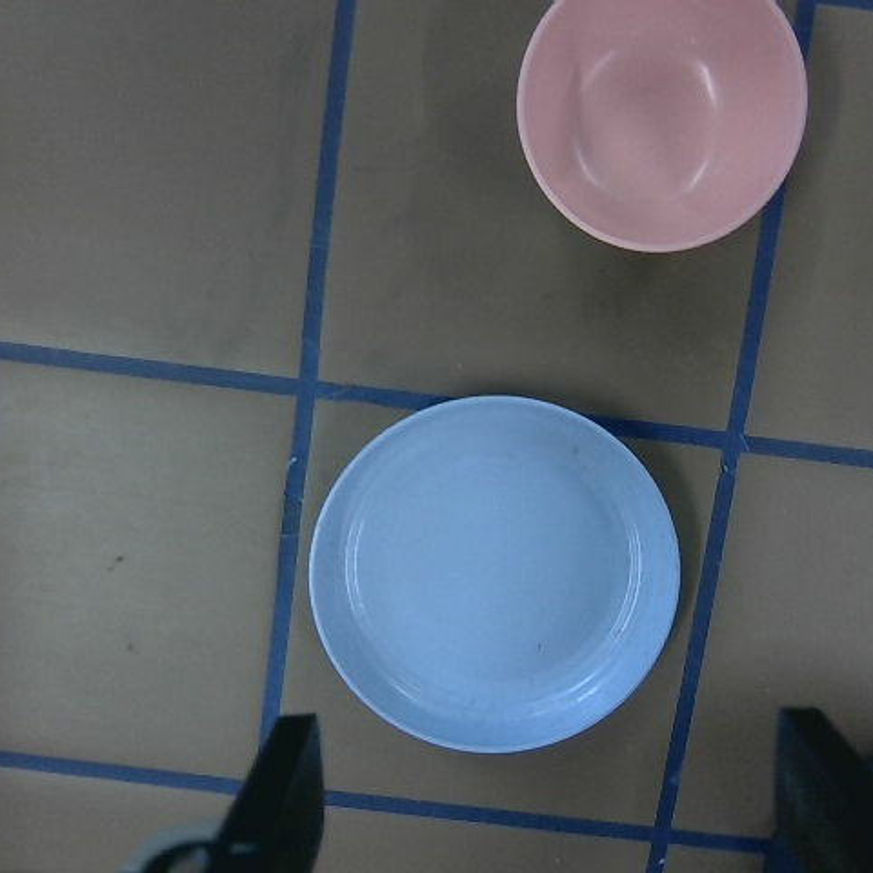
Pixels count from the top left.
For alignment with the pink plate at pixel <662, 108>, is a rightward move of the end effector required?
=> yes
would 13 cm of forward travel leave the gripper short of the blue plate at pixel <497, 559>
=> yes
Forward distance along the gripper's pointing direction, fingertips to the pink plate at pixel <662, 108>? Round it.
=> 30 cm ahead.
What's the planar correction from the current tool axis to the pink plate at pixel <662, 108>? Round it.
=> Shift 8 cm to the right and 20 cm up.
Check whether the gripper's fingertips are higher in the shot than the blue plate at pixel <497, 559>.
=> No.
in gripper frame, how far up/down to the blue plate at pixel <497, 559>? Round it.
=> The gripper's vertical error to the blue plate at pixel <497, 559>, expressed in its own frame, is 5 cm down.
